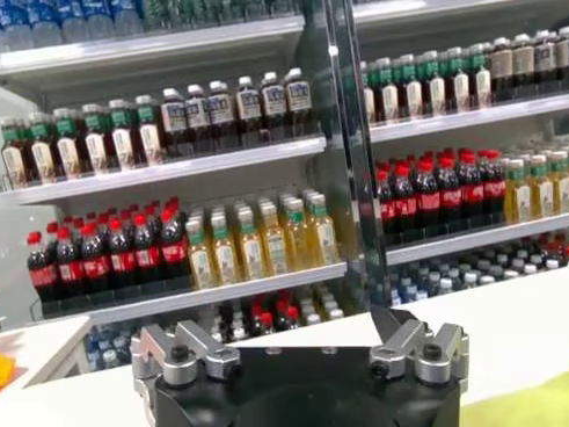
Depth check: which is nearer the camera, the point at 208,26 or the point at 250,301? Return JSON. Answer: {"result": "point at 208,26"}
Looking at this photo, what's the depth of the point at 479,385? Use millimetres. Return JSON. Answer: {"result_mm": 390}
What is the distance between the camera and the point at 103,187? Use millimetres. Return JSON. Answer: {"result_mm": 1019}
